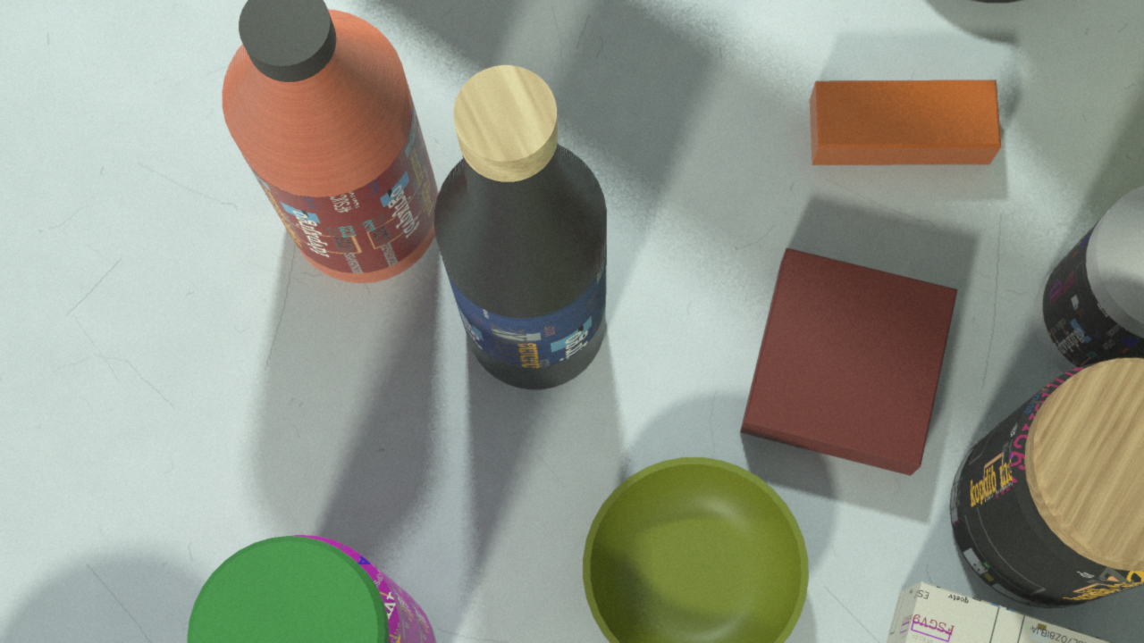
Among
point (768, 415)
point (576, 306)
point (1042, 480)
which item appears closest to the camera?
point (1042, 480)

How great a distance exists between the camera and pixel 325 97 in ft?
1.778

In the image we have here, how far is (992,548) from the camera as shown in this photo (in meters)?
0.606

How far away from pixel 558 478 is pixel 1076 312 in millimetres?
219

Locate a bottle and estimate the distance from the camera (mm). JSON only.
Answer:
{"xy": [523, 234], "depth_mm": 513}

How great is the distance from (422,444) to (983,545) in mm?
231

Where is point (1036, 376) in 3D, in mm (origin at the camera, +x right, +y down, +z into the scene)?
(197, 23, 674)

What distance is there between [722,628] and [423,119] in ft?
0.845

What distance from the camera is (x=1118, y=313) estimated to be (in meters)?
0.593

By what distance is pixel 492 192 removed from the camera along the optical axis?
1.593ft

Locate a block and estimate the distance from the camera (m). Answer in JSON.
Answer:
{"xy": [904, 122], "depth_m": 0.680}

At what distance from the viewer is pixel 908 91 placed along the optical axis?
68.4 centimetres

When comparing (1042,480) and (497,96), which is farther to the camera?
(1042,480)

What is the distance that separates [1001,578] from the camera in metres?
0.623

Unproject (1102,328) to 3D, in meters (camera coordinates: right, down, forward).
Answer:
(0.204, 0.003, 0.613)

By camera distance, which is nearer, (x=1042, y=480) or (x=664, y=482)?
(x=1042, y=480)

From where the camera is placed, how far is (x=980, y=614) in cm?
60.0

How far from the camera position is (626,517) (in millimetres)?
649

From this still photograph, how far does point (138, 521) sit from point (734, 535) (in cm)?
24.8
